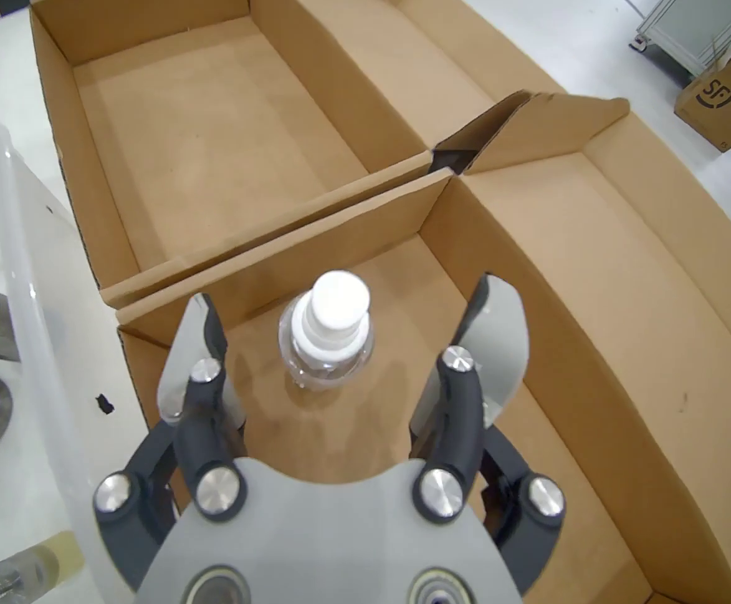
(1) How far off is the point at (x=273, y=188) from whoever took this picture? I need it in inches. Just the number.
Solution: 9.3
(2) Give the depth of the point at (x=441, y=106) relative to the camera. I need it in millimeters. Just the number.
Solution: 232
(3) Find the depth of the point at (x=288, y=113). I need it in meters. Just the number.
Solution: 0.264
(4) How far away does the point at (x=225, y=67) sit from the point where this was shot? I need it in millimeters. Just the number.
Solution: 270
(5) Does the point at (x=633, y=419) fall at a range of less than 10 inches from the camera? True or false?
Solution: true
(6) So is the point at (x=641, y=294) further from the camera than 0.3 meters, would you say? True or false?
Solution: false
